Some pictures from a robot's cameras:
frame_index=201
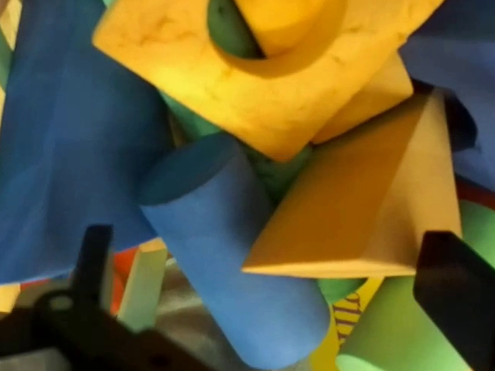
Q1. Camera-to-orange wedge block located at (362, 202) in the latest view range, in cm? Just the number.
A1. 16.6

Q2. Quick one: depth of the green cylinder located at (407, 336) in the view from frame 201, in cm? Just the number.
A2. 19.7

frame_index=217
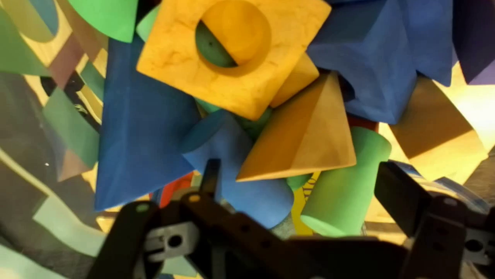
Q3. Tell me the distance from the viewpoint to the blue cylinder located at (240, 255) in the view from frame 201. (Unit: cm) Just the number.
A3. 17.8

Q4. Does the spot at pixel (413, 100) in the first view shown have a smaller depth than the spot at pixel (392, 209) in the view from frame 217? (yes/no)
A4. no

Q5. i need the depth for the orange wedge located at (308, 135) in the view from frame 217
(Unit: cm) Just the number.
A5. 15.0

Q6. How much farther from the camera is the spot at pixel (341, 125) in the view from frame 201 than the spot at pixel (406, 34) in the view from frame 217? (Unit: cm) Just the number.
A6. 3.4

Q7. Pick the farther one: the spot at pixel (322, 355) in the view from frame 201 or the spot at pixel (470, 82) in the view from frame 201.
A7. spot at pixel (322, 355) in the view from frame 201

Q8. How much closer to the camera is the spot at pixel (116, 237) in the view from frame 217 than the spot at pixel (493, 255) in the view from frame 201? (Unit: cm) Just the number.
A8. 12.1

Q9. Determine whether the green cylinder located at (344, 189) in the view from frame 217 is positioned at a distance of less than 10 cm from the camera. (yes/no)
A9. no

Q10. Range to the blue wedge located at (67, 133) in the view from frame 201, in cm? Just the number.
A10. 17.0

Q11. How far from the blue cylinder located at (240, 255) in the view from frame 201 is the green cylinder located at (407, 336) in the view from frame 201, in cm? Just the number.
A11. 6.5

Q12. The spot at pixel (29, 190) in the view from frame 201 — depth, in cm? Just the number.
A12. 16.6

